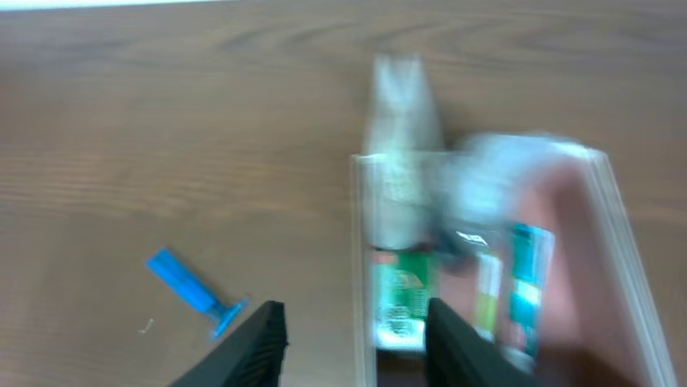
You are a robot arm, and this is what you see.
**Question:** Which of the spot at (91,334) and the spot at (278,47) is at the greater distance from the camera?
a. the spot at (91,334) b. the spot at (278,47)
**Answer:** b

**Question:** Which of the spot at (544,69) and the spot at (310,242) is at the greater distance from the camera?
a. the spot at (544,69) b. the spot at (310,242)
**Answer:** a

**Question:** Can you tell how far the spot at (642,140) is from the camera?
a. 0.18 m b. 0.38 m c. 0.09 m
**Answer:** b

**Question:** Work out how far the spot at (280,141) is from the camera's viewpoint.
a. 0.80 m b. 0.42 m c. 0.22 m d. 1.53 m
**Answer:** b

